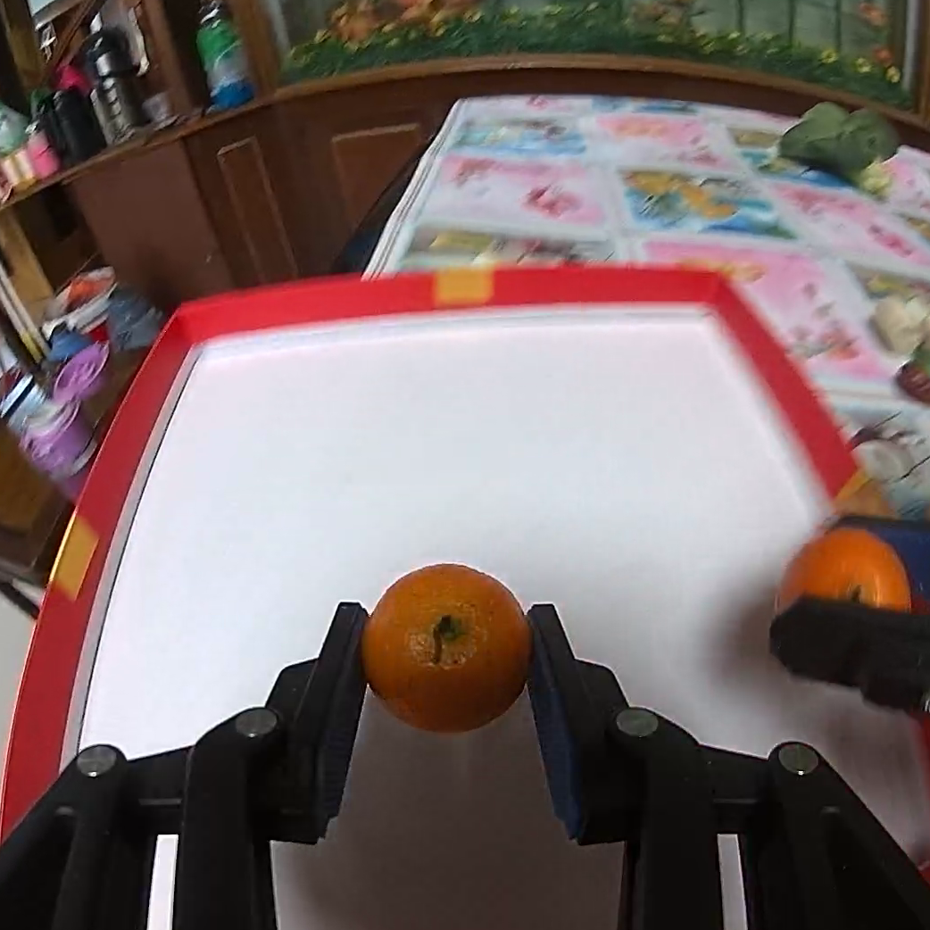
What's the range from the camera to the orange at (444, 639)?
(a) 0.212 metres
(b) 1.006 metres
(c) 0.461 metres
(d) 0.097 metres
(d)
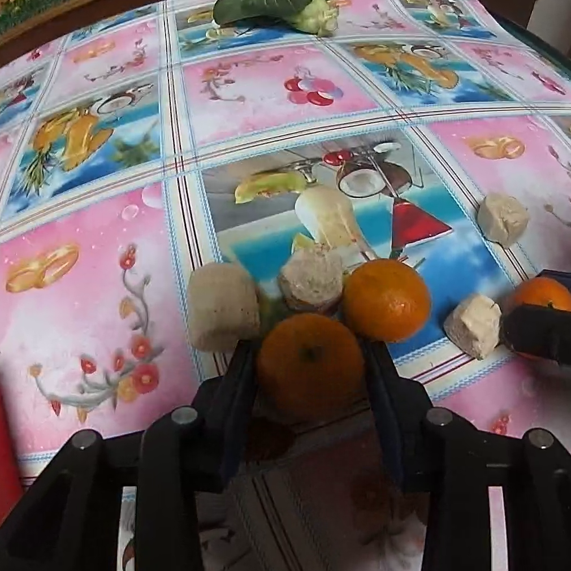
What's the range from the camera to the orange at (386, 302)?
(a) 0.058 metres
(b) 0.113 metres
(b)
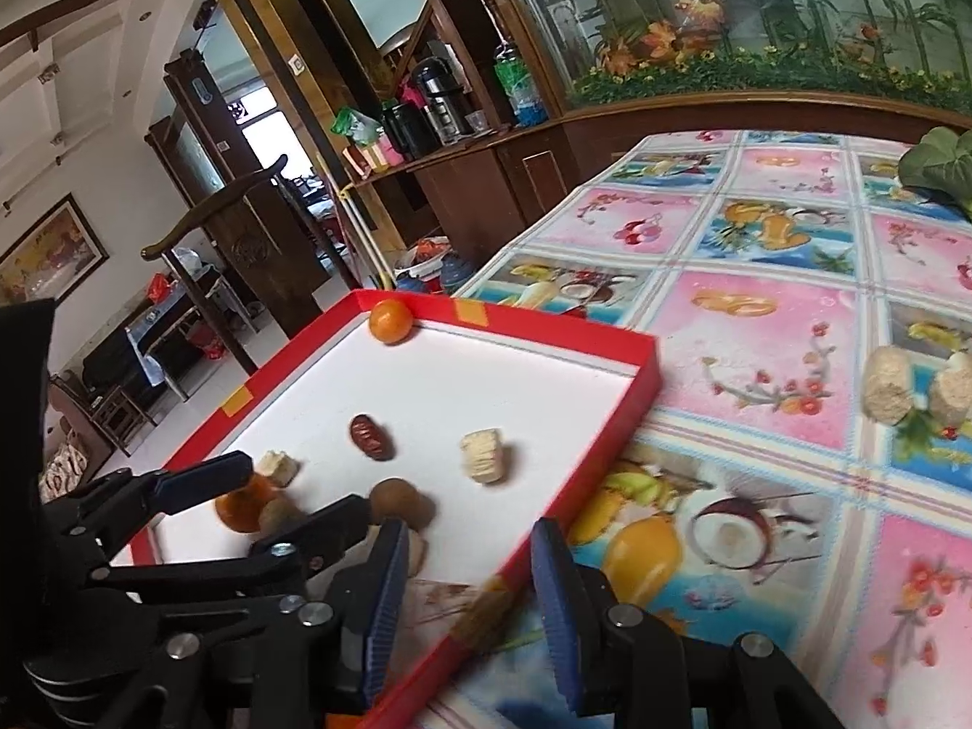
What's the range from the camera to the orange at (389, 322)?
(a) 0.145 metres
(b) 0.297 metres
(b)
